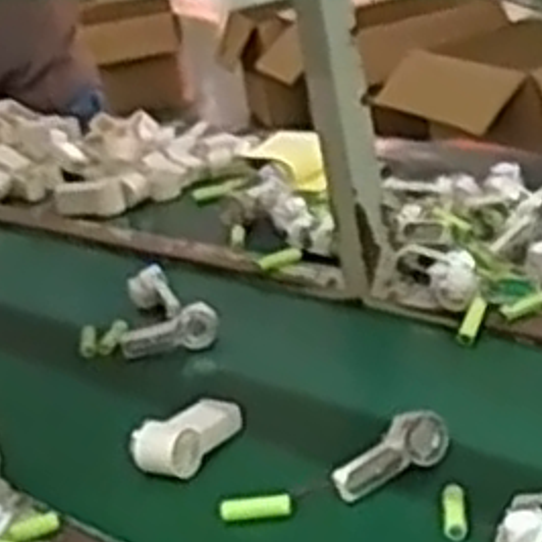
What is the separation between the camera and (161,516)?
999 millimetres

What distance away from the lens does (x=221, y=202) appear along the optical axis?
1.636 metres

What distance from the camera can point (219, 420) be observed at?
1074mm

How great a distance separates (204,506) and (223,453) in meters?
0.056

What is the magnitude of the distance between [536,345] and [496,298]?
0.070m

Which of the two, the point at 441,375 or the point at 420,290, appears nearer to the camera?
the point at 441,375

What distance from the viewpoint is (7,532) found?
901 millimetres

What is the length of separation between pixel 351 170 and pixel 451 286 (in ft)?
0.469

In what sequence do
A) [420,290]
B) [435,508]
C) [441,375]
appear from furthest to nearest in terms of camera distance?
[420,290] > [441,375] > [435,508]

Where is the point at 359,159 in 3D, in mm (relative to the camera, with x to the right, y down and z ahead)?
(84, -105, 1240)

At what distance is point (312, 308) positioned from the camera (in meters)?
1.310

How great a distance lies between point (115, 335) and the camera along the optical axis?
1.310 meters

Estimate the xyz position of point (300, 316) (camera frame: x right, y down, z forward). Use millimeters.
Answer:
(29, 46, 1301)

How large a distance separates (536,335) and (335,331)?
213 mm

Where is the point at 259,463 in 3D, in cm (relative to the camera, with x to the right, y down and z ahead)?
(-0.9, 14.9, 101.6)

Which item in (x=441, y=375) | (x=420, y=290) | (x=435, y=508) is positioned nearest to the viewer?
(x=435, y=508)

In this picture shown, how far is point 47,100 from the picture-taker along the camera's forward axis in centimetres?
257.5

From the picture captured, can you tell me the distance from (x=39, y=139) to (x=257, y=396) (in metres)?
0.996

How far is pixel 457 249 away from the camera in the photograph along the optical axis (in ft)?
4.159

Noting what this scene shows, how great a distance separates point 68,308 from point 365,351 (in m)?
0.486

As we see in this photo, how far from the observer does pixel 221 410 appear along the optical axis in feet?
3.565

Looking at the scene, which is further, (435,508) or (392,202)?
(392,202)
